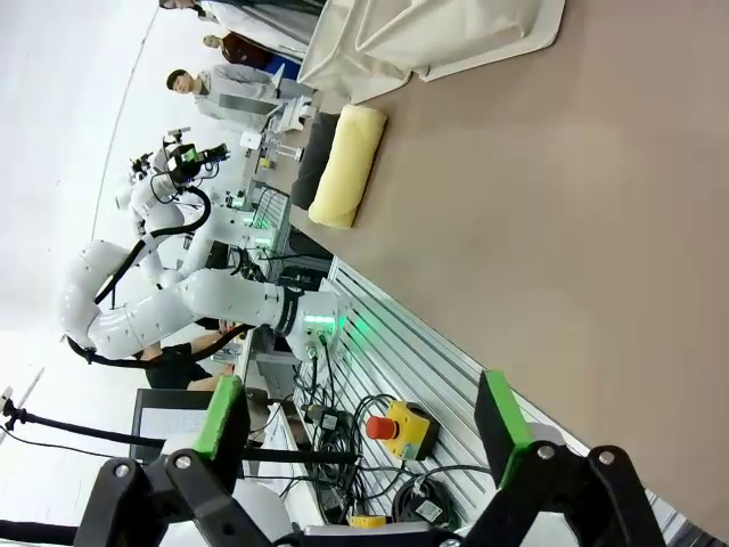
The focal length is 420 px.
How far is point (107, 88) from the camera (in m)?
4.051
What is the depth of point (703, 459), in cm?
17.1
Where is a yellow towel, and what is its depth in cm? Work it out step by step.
Location: (360, 125)
Opposite edges: (328, 225), (367, 107)
Size in the image = √((367 − 328)² + (225 − 107)²) = 124 px
True size ≈ 20.8 cm
Distance = focal length × true size / size in the image = 420 × 20.8 / 124 = 70.5 cm
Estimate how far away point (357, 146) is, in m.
0.654
